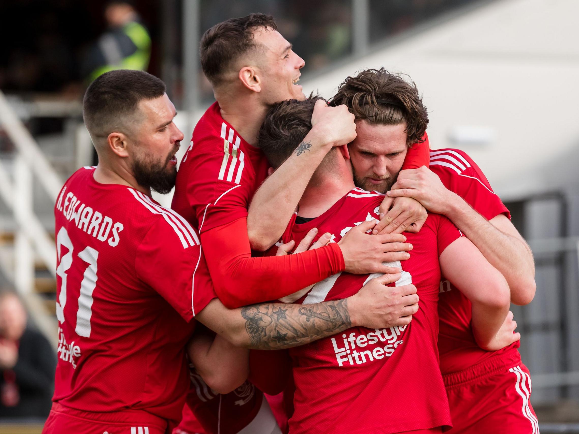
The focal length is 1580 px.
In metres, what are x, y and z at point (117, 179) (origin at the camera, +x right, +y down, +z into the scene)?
(-0.76, -0.17, 6.95)

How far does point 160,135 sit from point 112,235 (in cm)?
58

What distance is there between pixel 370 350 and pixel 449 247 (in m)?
0.51

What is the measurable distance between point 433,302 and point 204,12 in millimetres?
13347

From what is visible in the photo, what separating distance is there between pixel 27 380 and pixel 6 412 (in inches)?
15.9

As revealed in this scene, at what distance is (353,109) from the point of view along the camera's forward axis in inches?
260

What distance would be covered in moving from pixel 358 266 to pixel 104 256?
1.17m

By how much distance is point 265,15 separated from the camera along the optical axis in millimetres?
7234

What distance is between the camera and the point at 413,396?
5.92 metres

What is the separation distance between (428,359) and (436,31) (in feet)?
47.2

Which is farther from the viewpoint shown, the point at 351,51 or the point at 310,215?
the point at 351,51

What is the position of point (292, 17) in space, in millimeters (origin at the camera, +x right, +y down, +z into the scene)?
(31, -2425, 19172)

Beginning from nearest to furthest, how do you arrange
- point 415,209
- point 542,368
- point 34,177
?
point 415,209, point 542,368, point 34,177

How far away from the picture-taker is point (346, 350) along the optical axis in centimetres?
612

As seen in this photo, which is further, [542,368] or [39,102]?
[39,102]

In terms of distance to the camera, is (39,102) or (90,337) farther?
(39,102)

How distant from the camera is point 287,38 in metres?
19.0

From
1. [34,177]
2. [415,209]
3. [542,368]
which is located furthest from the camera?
[34,177]

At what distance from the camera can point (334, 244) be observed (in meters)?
6.16

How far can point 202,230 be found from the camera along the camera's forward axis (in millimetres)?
6433

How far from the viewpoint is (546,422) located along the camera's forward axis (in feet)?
49.5

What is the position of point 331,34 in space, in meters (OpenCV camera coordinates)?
(0.53, -2.31, 19.94)

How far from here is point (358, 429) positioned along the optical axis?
586 cm
